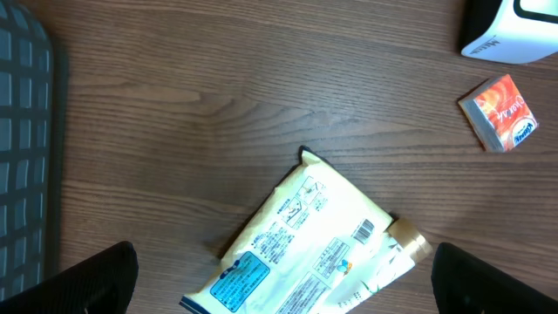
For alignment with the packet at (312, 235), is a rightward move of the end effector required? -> yes
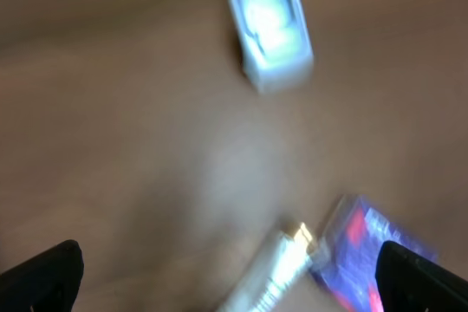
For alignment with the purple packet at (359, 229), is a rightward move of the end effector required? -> yes
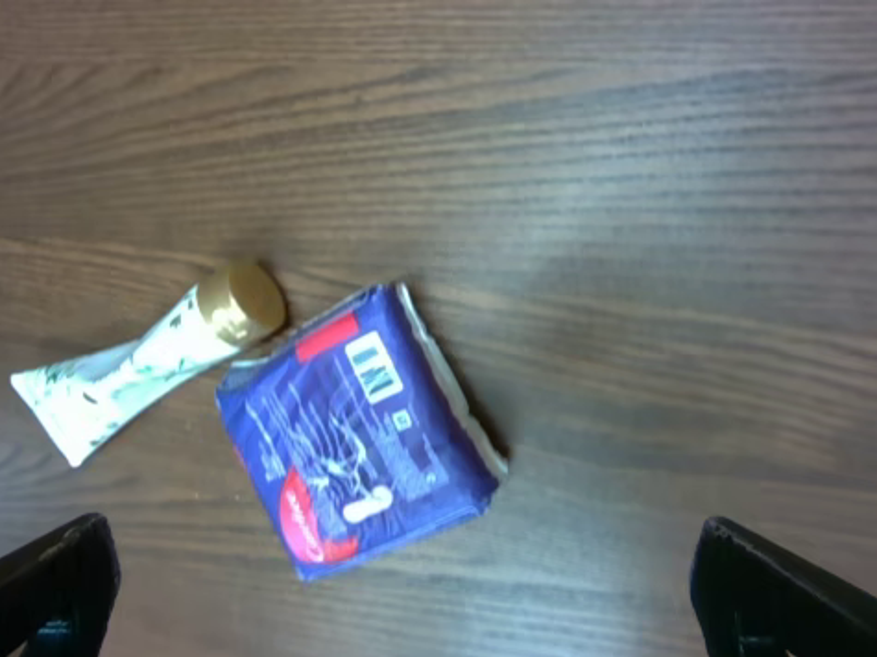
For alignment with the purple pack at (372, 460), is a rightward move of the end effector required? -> no
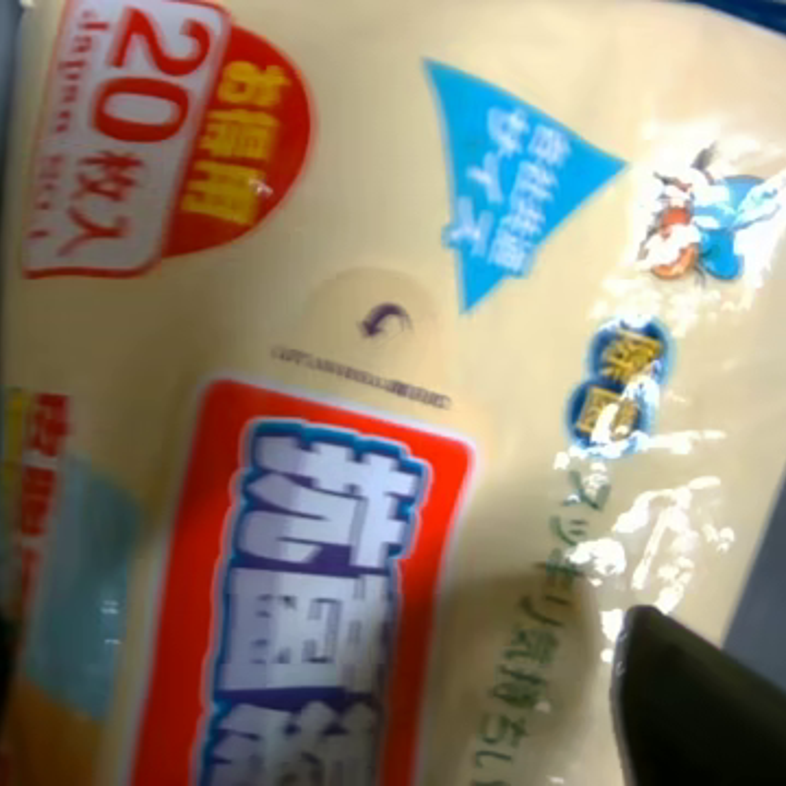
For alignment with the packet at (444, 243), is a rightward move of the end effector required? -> yes
